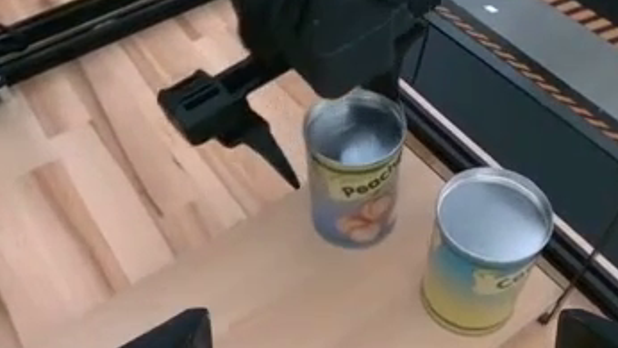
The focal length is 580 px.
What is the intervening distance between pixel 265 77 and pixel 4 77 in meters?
0.42

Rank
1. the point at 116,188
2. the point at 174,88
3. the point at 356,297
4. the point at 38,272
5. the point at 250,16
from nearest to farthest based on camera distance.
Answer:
1. the point at 250,16
2. the point at 174,88
3. the point at 356,297
4. the point at 38,272
5. the point at 116,188

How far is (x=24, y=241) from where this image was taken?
51.7cm

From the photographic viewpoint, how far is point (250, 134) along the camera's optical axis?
35.1 cm

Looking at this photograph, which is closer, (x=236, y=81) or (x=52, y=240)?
(x=236, y=81)

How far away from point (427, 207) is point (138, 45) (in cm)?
40.3

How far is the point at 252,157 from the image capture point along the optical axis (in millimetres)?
563

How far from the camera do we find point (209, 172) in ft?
1.82

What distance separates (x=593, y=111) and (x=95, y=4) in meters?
1.54

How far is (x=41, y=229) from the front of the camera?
20.66 inches

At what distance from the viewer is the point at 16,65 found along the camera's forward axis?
0.65 meters

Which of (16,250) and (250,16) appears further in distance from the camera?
(16,250)

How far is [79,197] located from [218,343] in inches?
9.11

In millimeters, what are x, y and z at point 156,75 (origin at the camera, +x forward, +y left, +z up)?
(647, 164, 104)

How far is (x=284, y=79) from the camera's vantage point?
0.63 metres

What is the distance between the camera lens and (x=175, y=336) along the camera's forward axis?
90 millimetres

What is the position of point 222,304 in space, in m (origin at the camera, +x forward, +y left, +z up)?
(0.415, 0.062, -0.094)

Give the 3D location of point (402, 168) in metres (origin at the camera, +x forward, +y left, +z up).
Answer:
(0.486, -0.079, 0.004)

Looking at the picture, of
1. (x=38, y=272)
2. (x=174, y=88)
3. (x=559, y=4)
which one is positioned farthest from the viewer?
(x=559, y=4)

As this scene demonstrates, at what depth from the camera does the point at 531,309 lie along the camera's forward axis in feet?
1.31

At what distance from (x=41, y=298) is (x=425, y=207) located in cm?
32.3

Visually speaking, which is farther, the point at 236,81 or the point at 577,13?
the point at 577,13

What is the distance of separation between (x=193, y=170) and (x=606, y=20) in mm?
1962
